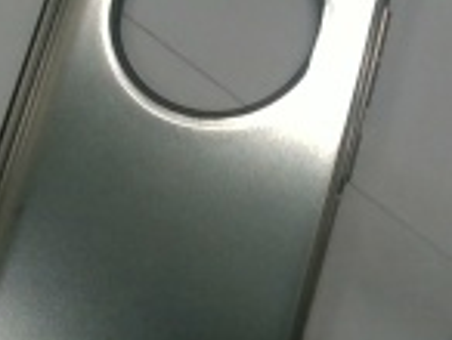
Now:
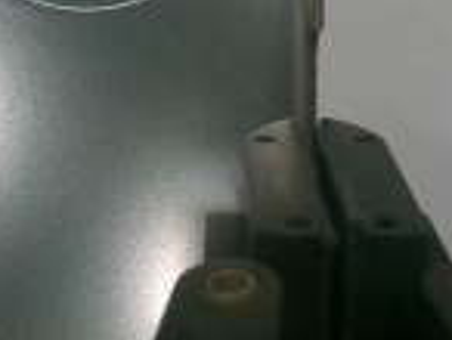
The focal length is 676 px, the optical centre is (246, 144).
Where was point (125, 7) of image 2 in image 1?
moved
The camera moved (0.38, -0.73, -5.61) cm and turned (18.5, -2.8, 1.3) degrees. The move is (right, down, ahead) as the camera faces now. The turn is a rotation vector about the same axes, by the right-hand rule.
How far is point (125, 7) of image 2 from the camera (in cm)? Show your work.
In image 1: it moved, so can't triangulate
Estimated depth ≈ 10.0 cm
